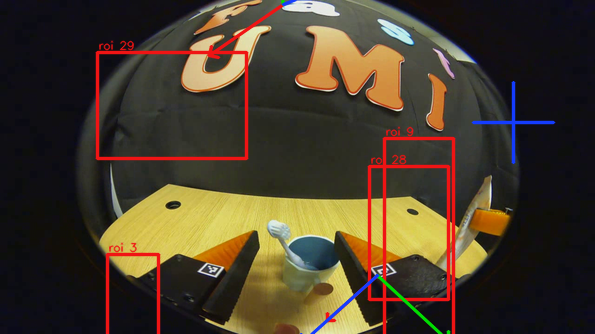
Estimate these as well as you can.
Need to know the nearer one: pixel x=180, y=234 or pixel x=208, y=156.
Pixel x=180, y=234, I think.
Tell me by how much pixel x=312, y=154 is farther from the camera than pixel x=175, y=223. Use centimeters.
My estimate is 18.4 cm.
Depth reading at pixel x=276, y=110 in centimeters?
Somewhere near 39.6 cm.
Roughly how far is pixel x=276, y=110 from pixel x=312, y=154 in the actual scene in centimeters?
~19.1 cm
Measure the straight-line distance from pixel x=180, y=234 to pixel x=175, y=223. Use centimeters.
I'd say 5.3 cm.
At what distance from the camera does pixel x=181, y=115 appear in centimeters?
Close to 36.0 cm.
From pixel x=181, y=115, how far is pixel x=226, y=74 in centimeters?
Close to 21.9 cm.
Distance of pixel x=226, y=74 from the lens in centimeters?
Approximately 32.1 cm.
